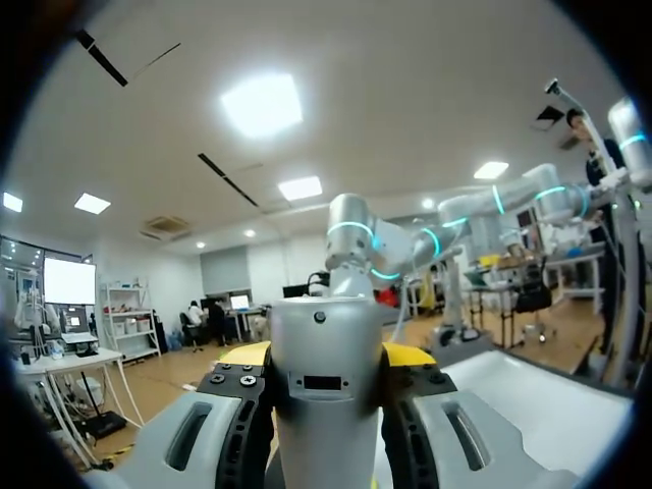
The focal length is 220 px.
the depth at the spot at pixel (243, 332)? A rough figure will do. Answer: Roughly 186 inches from the viewpoint.
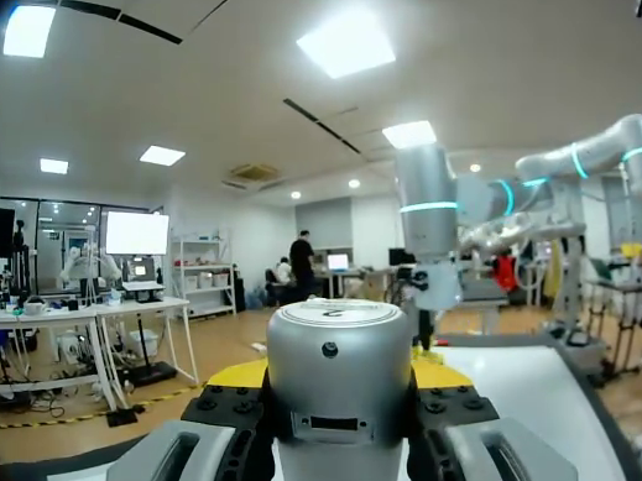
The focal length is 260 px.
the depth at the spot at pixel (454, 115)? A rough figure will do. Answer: Roughly 100 inches from the viewpoint.
